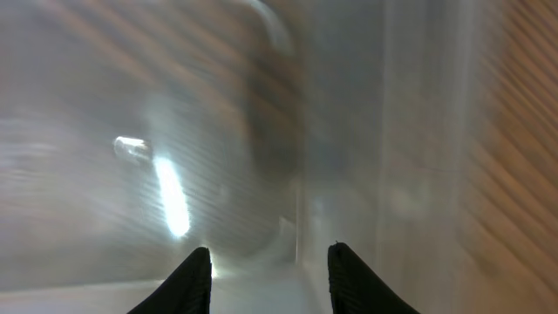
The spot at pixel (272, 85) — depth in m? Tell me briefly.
The spot at pixel (272, 85) is at a depth of 0.142 m.

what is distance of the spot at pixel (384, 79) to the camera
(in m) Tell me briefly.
From where the picture was taken, the spot at pixel (384, 79) is about 0.147 m away.

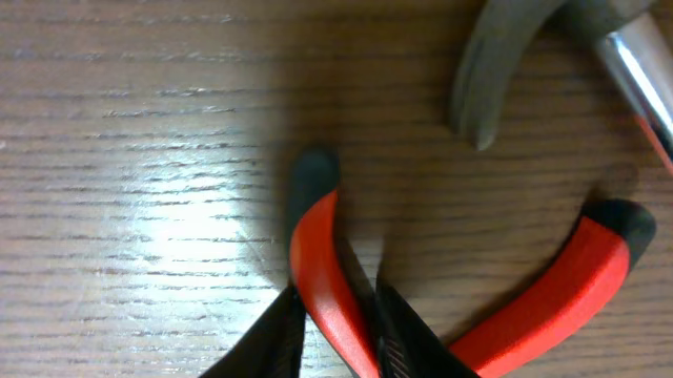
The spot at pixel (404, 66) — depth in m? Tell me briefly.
The spot at pixel (404, 66) is at a depth of 0.073 m.

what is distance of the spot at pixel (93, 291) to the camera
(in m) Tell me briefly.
From where the picture was taken, the spot at pixel (93, 291) is about 0.093 m away.

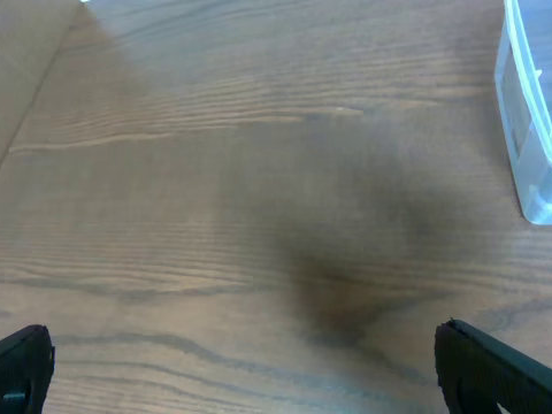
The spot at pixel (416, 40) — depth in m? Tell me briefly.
The spot at pixel (416, 40) is at a depth of 0.412 m.

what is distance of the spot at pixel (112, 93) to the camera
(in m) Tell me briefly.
From where the picture was taken, the spot at pixel (112, 93) is about 0.524 m away.

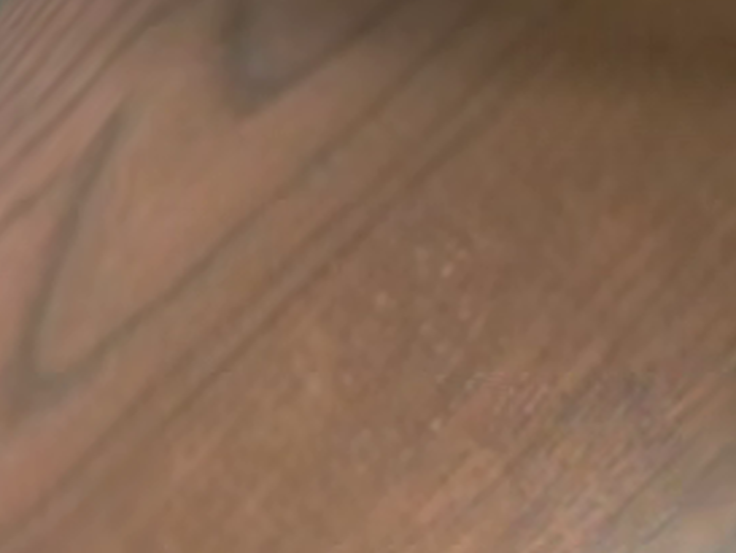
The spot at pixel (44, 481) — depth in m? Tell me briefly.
The spot at pixel (44, 481) is at a depth of 0.328 m.

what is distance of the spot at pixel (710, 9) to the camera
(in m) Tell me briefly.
From where the picture was taken, the spot at pixel (710, 9) is about 0.244 m away.

